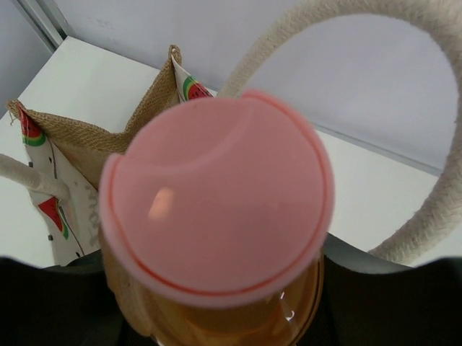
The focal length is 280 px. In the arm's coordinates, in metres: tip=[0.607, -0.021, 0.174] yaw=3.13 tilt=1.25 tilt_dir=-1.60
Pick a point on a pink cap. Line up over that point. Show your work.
Pink cap: pixel (217, 197)
Going straight down, the gripper lands at: (229, 208)
Gap right in the image ≈ -0.006 m
Gap up in the image ≈ -0.019 m, after correcting for the viewing angle (in raw pixels, the point is above the landing spot)
Image right, in the arm's axes = (cos(yaw), sin(yaw)) = (cos(3.13), sin(3.13)) = (-1.000, 0.012)
Image up, in the arm's axes = (-sin(yaw), cos(yaw)) = (-0.012, -1.000)
Move = gap right · image right + gap up · image up = -0.006 · (-1.000, 0.012) + (-0.019) · (-0.012, -1.000) = (0.006, 0.019) m
Goal = tip + move = (0.607, -0.021) + (0.006, 0.019) = (0.613, -0.002) m
Distance to move = √(0.006² + 0.019²) = 0.01992 m
Lined up to begin with (within 0.02 m)? 0.01992 < 0.02, so yes
